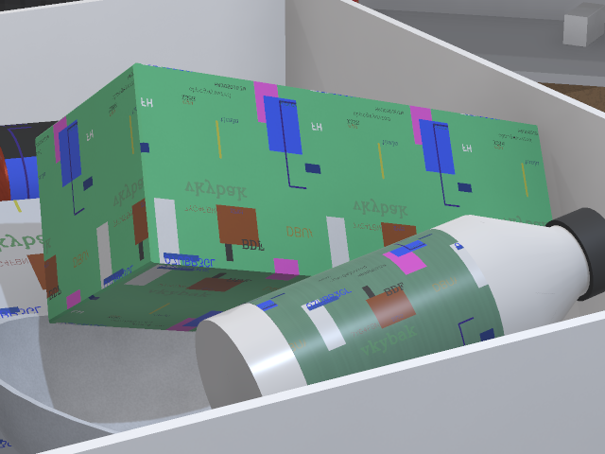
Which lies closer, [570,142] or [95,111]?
[95,111]

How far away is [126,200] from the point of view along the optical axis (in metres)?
0.61

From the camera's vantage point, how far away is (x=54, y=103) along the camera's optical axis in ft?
2.79

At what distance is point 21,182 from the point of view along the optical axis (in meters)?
0.73

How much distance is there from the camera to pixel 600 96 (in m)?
2.57

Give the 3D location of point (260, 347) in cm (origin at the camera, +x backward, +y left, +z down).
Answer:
(-56.5, 1.3, 3.7)

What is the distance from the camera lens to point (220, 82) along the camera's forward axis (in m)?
0.63

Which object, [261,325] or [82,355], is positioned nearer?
[261,325]

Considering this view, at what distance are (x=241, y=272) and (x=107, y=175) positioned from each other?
57 mm

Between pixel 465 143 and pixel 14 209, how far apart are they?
179 millimetres

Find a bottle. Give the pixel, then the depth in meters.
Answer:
(404,304), 0.581 meters

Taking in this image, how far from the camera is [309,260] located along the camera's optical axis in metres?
0.63

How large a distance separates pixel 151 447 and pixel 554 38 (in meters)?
2.17

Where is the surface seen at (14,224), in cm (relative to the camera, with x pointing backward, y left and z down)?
(-71.2, 11.2, -0.1)

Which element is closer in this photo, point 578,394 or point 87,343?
point 578,394

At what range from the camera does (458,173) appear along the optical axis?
68.4cm

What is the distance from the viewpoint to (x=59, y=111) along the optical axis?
33.52 inches

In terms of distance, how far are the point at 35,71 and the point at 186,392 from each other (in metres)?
0.23
